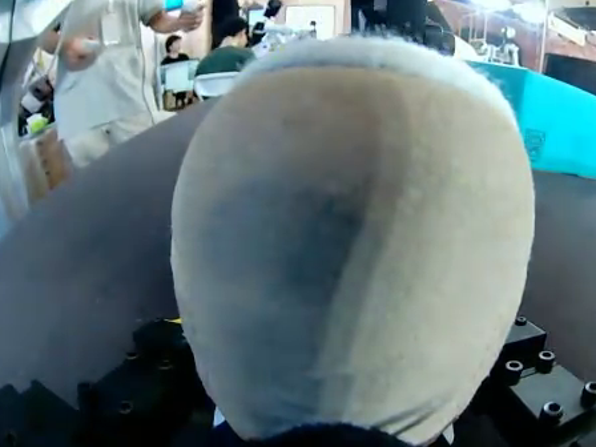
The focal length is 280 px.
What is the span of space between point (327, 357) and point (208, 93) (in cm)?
184.9

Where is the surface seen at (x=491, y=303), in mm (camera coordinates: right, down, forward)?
(34, 15, 40)

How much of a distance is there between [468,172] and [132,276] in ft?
0.641

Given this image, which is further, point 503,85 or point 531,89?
point 503,85

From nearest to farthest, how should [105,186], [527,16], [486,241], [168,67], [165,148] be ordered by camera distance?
[486,241]
[105,186]
[165,148]
[168,67]
[527,16]

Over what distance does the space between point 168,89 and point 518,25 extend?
538.5 centimetres

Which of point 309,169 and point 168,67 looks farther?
point 168,67

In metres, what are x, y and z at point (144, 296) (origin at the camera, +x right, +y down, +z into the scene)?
(-0.097, 0.046, 0.152)

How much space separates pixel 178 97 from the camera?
2447mm

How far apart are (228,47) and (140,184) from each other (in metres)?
1.700

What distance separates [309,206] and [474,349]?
4.1 centimetres

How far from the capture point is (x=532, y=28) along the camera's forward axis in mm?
2618

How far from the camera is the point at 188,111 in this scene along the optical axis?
62.9 cm

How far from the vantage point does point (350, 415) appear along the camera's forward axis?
1.71 inches

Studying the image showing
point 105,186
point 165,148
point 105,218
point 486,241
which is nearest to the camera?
point 486,241

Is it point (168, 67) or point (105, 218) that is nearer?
point (105, 218)

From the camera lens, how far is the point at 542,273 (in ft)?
0.460

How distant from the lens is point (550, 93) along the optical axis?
0.223m

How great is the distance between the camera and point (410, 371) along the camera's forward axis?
0.041m

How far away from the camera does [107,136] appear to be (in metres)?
0.744

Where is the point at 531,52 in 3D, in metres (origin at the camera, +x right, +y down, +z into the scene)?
(3.893, -2.933, 2.847)

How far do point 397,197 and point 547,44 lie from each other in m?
5.832

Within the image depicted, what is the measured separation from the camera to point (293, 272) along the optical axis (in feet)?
0.139
